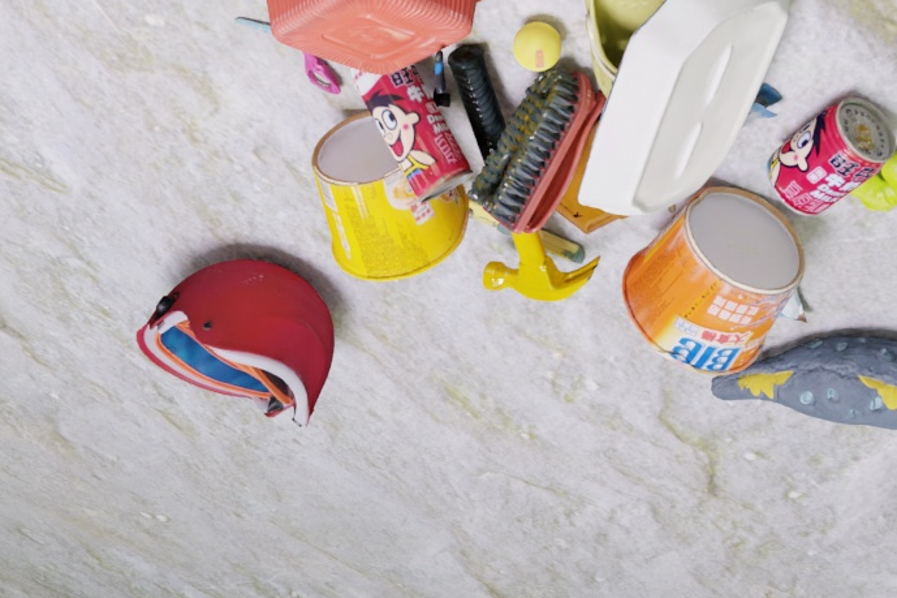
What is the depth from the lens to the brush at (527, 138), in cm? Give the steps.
Opposite edges: (585, 72), (497, 222)
Real size parallel to the image plane ≈ 14.9 cm
Apparent size = sqrt((585 - 497)^2 + (222 - 72)^2) = 174 px
Focal length ≈ 1190 px
Distance = focal length * real size / apparent size = 1190 * 14.9 / 174 = 101.9 cm
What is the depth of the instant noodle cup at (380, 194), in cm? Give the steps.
Opposite edges: (365, 111), (365, 280)
Real size parallel to the image plane ≈ 15.6 cm
Apparent size = 280 - 111 = 169 px
Distance = focal length * real size / apparent size = 1190 * 15.6 / 169 = 109.8 cm
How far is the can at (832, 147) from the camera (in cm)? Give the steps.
Opposite edges: (776, 193), (886, 113)
Real size parallel to the image plane ≈ 11.2 cm
Apparent size = sqrt((886 - 776)^2 + (193 - 113)^2) = 136 px
Distance = focal length * real size / apparent size = 1190 * 11.2 / 136 = 98.0 cm
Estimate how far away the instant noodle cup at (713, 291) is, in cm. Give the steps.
Opposite edges: (783, 215), (653, 346)
Real size parallel to the image plane ≈ 16.8 cm
Apparent size = sqrt((783 - 653)^2 + (346 - 215)^2) = 185 px
Distance = focal length * real size / apparent size = 1190 * 16.8 / 185 = 108.1 cm
